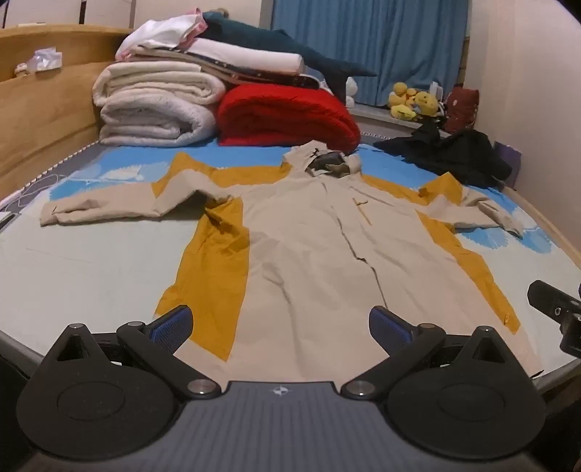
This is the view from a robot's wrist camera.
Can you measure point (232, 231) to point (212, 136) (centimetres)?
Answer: around 74.9 centimetres
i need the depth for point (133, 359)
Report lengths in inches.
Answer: around 2.9 inches
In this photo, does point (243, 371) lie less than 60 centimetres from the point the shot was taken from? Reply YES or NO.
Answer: YES
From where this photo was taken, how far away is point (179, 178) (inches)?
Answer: around 22.6 inches
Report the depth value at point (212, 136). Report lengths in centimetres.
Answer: around 106.4 centimetres
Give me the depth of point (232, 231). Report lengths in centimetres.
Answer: around 49.0 centimetres
